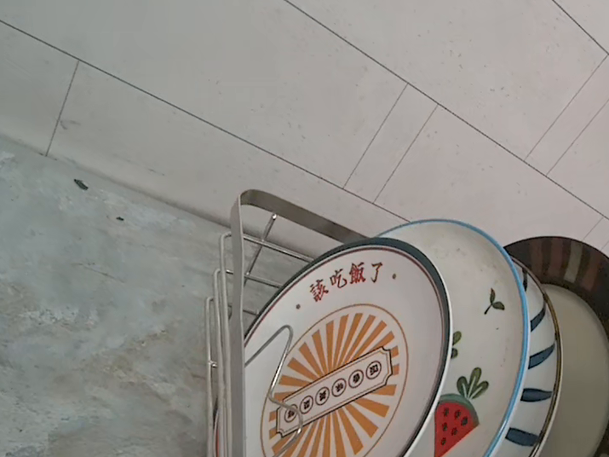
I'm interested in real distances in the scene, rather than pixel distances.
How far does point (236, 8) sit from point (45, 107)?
17.1 cm

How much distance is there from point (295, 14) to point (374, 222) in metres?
0.217

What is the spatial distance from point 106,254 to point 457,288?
0.890 ft

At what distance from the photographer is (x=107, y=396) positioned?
0.397 meters

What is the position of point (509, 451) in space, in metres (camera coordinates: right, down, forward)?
(0.109, 0.113, 0.281)

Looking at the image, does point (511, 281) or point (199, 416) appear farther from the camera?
point (199, 416)

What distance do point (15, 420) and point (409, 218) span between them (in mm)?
406

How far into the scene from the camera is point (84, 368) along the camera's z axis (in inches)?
15.96

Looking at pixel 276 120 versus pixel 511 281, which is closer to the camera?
pixel 511 281

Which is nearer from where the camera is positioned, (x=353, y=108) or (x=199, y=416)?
(x=199, y=416)

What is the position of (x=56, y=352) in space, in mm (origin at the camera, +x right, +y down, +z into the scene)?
(-145, 75, 406)

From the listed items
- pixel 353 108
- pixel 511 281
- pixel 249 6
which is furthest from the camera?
pixel 353 108

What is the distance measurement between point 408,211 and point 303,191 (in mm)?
116

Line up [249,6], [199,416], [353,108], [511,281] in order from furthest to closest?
1. [353,108]
2. [249,6]
3. [199,416]
4. [511,281]

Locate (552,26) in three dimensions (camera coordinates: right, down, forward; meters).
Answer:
(0.236, -0.181, 0.527)

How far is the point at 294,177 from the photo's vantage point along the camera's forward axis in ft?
1.986

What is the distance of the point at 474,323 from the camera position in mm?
332

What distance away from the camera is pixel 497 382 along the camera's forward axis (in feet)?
0.968

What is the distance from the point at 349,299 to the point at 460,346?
3.35 inches

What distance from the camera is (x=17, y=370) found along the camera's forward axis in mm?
386

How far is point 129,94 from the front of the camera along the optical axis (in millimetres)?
552

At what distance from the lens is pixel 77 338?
1.377 ft

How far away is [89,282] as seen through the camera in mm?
462
